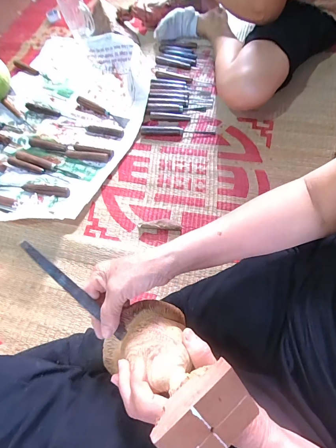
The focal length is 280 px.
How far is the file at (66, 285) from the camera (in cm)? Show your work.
Endpoints: (22, 242), (123, 335)
Actual span ≈ 16.3 cm
Apparent span = √((123 - 22)² + (335 - 242)²) = 137 px
Distance = focal length × actual span / apparent span = 280 × 16.3 / 137 = 33.3 cm
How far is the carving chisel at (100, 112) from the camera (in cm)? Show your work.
Endpoints: (76, 99), (127, 124)
Actual span ≈ 15.4 cm
Apparent span = √((127 - 76)² + (124 - 99)²) = 57 px
Distance = focal length × actual span / apparent span = 280 × 15.4 / 57 = 75.6 cm
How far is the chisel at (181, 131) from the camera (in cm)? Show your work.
Endpoints: (140, 130), (215, 133)
Actual span ≈ 19.3 cm
Apparent span = √((215 - 140)² + (133 - 130)²) = 75 px
Distance = focal length × actual span / apparent span = 280 × 19.3 / 75 = 72.1 cm
